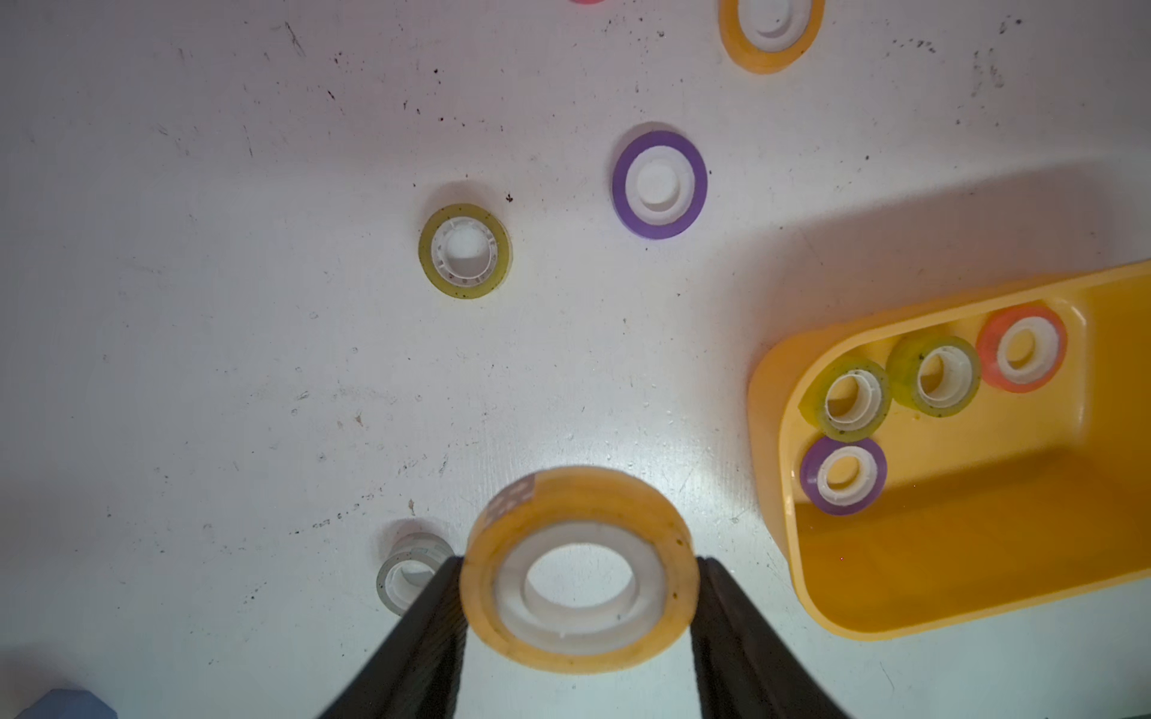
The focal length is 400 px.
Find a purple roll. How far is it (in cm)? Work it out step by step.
Position in the image: (661, 173)
Endpoints: (612, 184), (707, 184)
Span in pixels = 707 - 612 = 95 px
Actual span ≈ 5.4 cm
Depth = focal length * actual span / span in pixels = 400 * 5.4 / 95 = 22.7 cm
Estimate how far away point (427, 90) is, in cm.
22.0
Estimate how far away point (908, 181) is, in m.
0.239
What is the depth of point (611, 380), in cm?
25.4
